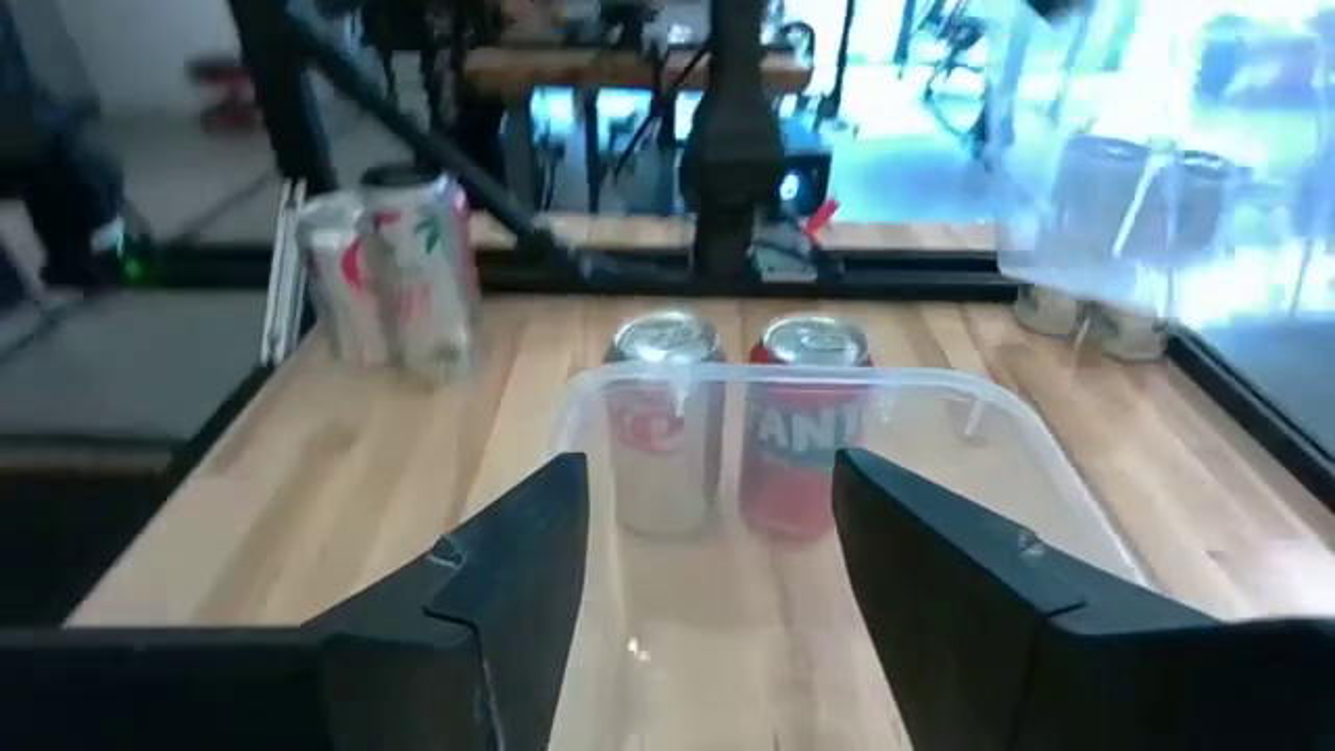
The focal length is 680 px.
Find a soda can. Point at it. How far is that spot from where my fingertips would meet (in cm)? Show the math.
Where the fingertips would meet: pixel (729, 488), depth ~ 10.9 cm
Soda can: pixel (414, 199), depth ~ 43.9 cm
Ahead = object depth - fingertip depth = 43.9 - 10.9 = 33.0 cm
Right of the fingertips ~ -17.2 cm
Down from the fingertips ~ -13.1 cm
Distance = sqrt(ahead**2 + right**2 + down**2) = sqrt(33.0**2 + (-17.2)**2 + (-13.1)**2) = 39.5 cm
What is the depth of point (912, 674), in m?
0.090
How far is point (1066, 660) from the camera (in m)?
0.060
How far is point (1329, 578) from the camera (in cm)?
37.4
